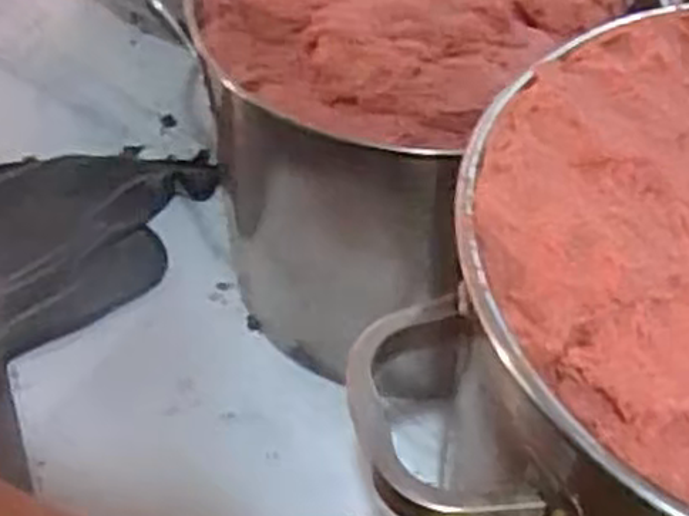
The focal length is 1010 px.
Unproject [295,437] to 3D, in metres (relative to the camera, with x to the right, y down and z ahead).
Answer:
(-0.032, 0.118, 0.660)

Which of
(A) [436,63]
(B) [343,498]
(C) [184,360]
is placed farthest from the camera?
(C) [184,360]

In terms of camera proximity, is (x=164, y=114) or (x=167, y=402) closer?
(x=167, y=402)

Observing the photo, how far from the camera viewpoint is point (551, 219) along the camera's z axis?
14.41 inches

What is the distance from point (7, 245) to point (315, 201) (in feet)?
0.907

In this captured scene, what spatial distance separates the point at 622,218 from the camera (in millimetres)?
356

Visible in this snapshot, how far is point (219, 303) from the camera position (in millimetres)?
744

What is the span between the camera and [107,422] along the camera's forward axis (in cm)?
68.1

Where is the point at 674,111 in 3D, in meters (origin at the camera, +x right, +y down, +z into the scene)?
(0.130, -0.057, 0.392)

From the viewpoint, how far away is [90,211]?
795 millimetres

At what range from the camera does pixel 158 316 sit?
0.739 metres

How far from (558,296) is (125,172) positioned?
541 millimetres

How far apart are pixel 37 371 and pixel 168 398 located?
0.095 m

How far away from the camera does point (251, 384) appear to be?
692 mm

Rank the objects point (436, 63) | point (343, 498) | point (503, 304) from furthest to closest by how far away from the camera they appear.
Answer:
point (343, 498)
point (436, 63)
point (503, 304)

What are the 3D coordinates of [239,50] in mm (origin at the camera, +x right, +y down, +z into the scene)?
(-59, -118, 598)

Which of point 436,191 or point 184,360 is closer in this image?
point 436,191

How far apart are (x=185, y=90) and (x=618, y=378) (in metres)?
0.626

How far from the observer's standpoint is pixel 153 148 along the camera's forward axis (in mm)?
852

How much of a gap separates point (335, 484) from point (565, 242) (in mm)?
330

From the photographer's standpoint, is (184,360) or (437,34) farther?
(184,360)

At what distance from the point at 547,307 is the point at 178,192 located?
0.511 metres

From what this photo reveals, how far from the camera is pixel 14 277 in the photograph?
759mm
